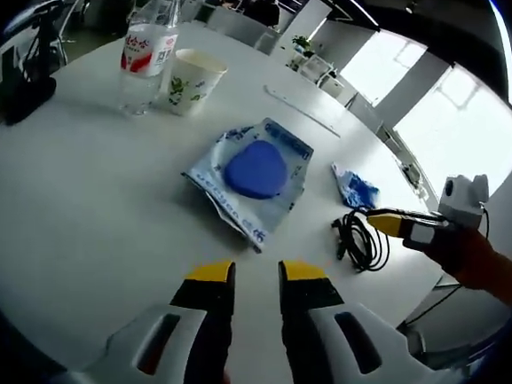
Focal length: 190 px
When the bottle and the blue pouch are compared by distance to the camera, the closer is the bottle.
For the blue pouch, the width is seven centimetres.
